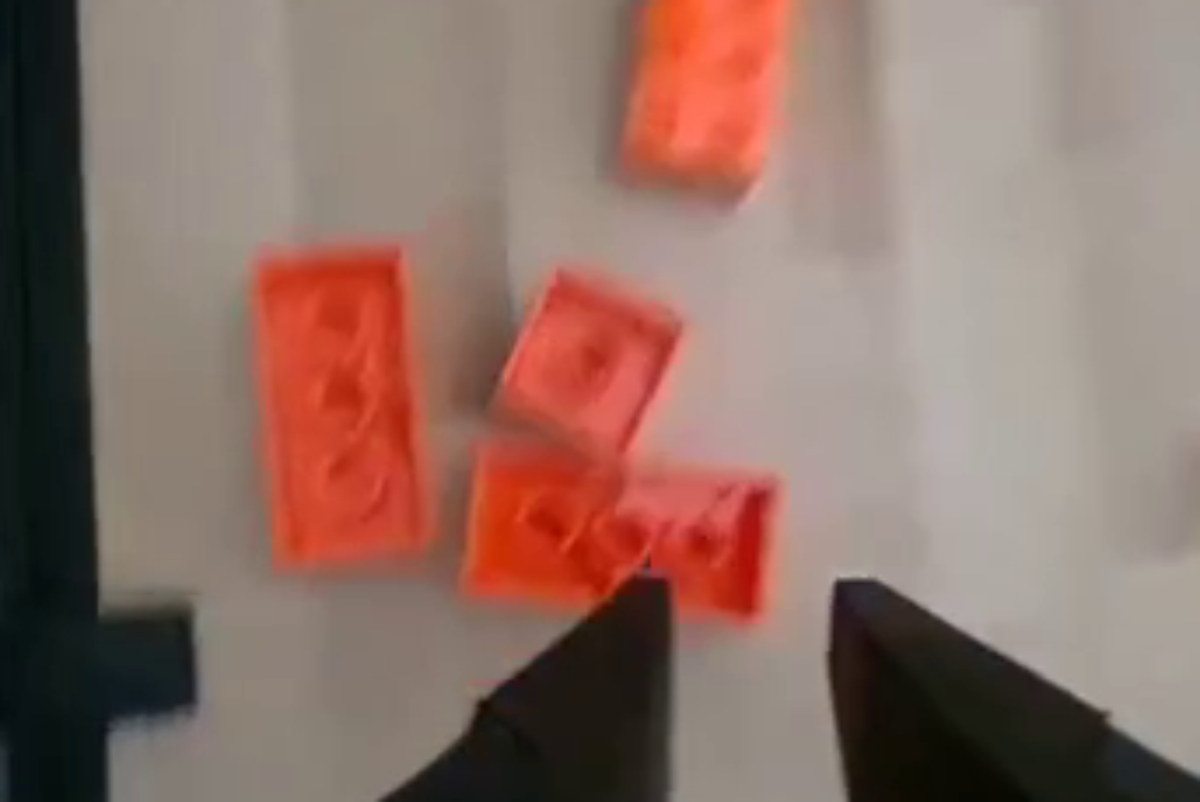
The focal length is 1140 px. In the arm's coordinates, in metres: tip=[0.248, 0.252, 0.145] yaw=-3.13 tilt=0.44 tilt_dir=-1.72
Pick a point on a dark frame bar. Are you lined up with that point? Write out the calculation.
Dark frame bar: pixel (26, 309)
Spot straight below the gripper: (662, 554)
Gap right in the picture ≈ -0.138 m
Gap up in the picture ≈ 0.052 m
Picture right, in the arm's axes = (cos(yaw), sin(yaw)) = (cos(-3.13), sin(-3.13)) = (-1.000, -0.012)
Picture up, in the arm's axes = (-sin(yaw), cos(yaw)) = (0.012, -1.000)
Move = gap right * picture right + gap up * picture up = -0.138 * (-1.000, -0.012) + 0.052 * (0.012, -1.000) = (0.139, -0.050) m
Target = tip + move = (0.248, 0.252) + (0.139, -0.050) = (0.387, 0.202) m
Distance to move = sqrt(0.139^2 + (-0.050)^2) = 0.148 m
Lined up (within 0.02 m)? 0.148 >= 0.02, so no
